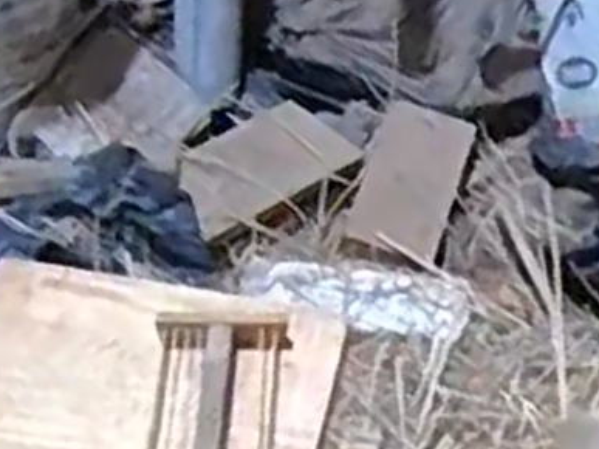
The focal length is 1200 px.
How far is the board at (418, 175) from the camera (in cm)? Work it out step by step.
Opposite edges: (429, 108), (382, 252)
Physical size ≈ 16.4 cm
Apparent size = √((429 - 382)² + (252 - 108)²) = 151 px
Distance from the camera = focal length × physical size / apparent size = 1200 × 16.4 / 151 = 130.3 cm
